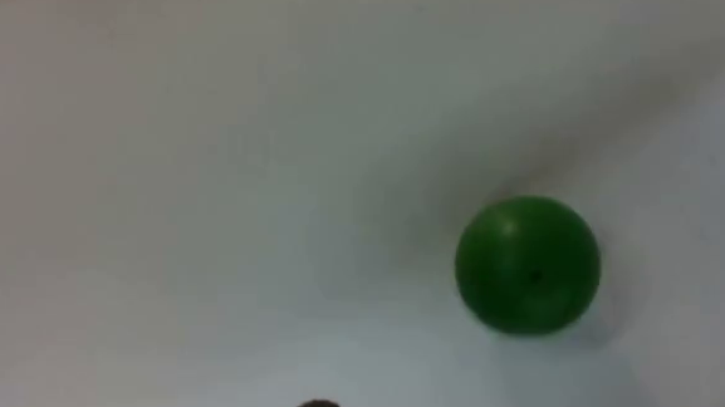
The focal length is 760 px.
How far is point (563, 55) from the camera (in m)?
0.26
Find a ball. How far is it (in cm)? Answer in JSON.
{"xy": [528, 266], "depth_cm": 21.7}
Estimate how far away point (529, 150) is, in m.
0.26
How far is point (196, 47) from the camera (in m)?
0.26
